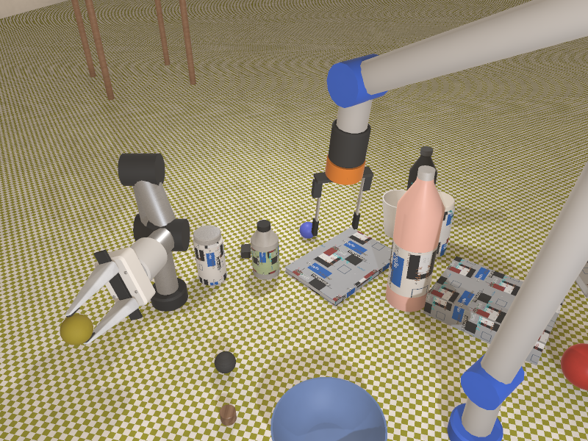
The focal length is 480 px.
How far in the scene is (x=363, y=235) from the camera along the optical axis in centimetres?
120.0

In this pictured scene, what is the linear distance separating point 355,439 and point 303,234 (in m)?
0.544

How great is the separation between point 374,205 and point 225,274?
1.623 ft

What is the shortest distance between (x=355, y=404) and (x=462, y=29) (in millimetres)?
581

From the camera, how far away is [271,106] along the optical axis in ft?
6.563

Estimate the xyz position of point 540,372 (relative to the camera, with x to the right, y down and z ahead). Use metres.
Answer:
(0.447, 0.275, 0.866)

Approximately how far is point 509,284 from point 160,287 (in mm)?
718

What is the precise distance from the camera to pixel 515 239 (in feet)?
3.947

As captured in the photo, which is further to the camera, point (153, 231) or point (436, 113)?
point (436, 113)

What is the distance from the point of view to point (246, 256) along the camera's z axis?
1148 mm

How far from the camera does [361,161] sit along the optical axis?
0.723 meters

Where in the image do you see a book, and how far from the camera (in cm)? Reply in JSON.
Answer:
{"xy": [341, 265], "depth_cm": 110.2}

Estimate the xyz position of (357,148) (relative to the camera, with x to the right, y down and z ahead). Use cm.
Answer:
(9.3, -10.5, 70.1)

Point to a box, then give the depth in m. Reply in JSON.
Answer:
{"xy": [478, 302], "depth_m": 0.937}

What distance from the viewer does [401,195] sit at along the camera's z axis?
1.218m

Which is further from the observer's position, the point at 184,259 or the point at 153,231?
the point at 184,259

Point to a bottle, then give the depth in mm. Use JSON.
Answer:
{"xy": [264, 251], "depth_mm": 1041}

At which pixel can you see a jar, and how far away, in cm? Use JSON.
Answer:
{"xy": [209, 255], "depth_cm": 101.6}

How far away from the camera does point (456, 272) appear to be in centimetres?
101.4

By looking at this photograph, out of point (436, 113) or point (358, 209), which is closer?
point (358, 209)

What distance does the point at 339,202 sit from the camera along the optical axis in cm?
135.8
